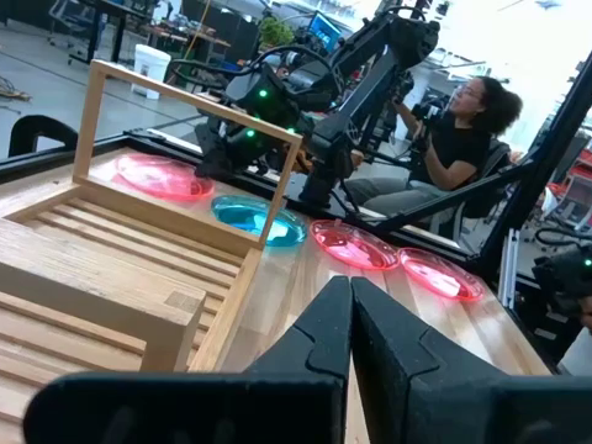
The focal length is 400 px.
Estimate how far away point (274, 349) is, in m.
0.07
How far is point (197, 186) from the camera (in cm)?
66.1
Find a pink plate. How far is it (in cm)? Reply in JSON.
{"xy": [343, 239], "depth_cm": 68.8}
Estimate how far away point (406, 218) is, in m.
0.77
